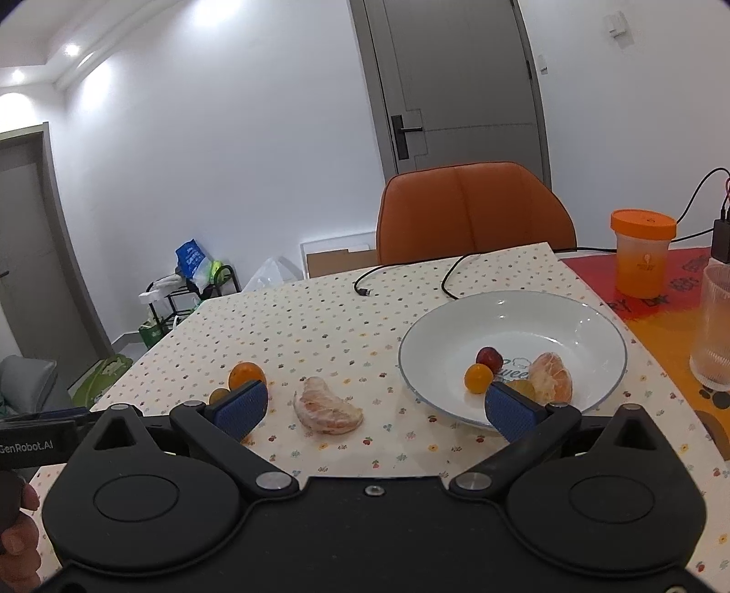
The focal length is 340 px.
The point at 362,472 — depth? Reply in plain English. -> 22.6 cm from the camera.
Find the difference in distance from the camera, the point at 380,134 versus the point at 402,390. Reply in plain English. -> Around 124.6 cm, I think.
If you measured straight from the point at 292,568 to the point at 319,139 with a ruler, what would you get? Reply in plain English. -> Around 180.9 cm, point to point.
Is the point at 117,250 more distant from the camera than 90 cm? (yes/no) -> yes
